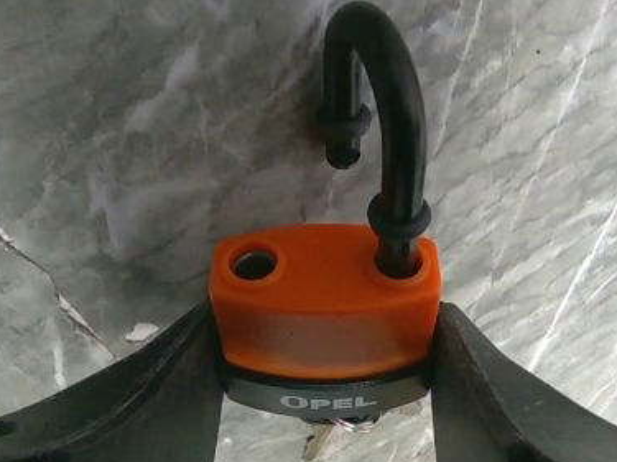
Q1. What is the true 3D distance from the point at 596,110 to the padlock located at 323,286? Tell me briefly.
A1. Roughly 9.0 cm.

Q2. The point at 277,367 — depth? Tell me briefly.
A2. 11.9 cm.

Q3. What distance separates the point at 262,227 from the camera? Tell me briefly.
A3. 14.0 cm, roughly.

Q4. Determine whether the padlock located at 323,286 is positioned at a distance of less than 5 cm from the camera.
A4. No.

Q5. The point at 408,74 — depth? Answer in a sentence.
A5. I'd estimate 8.9 cm.

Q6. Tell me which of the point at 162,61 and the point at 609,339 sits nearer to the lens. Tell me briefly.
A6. Going with the point at 162,61.

